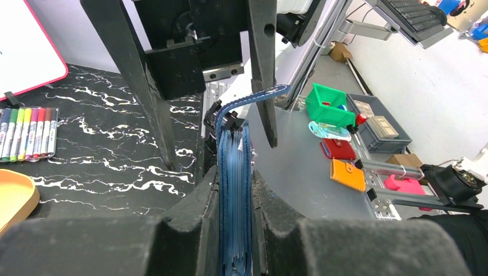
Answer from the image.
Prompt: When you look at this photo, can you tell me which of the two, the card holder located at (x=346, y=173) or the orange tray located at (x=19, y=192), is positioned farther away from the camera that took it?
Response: Probably the card holder.

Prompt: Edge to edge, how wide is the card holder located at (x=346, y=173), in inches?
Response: Something like 4.5in.

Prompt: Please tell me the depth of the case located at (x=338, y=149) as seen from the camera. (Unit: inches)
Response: It's about 32.3in away.

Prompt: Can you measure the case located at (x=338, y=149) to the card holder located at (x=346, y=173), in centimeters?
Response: Estimated: 9.7cm.

